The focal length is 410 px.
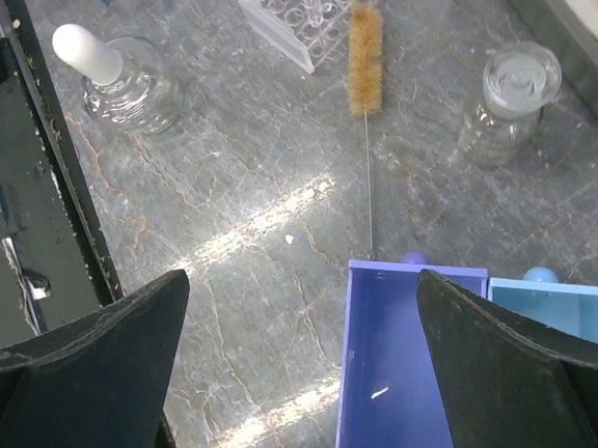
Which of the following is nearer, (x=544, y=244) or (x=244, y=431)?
(x=544, y=244)

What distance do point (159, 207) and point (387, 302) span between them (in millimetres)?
206

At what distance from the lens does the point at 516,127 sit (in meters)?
0.23

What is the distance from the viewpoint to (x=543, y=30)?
275 millimetres

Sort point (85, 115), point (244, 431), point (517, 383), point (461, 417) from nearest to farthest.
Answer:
point (517, 383) < point (461, 417) < point (244, 431) < point (85, 115)

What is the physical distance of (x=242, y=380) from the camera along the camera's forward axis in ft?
1.01

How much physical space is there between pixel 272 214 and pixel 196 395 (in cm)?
15.3

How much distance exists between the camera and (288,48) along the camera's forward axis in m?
0.33

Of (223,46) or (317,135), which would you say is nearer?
(317,135)

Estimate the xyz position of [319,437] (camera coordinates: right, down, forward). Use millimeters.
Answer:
(15, 153, 288)

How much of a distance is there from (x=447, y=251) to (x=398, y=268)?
8.6cm

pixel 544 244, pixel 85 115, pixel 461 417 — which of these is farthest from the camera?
pixel 85 115

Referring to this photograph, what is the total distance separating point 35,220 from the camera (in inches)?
14.81

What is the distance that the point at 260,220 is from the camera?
0.33m

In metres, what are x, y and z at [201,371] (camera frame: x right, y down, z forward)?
(-0.076, 0.116, 0.317)

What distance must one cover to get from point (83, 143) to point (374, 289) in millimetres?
298

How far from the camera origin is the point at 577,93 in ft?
0.92

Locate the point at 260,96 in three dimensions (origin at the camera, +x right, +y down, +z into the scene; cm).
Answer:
(-3.3, -10.8, 34.5)

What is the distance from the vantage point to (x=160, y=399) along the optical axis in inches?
4.83

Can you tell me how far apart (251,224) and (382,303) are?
0.12 meters

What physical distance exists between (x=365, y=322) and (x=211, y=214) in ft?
0.50

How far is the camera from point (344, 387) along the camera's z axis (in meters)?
0.22

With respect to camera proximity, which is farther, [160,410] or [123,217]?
[123,217]
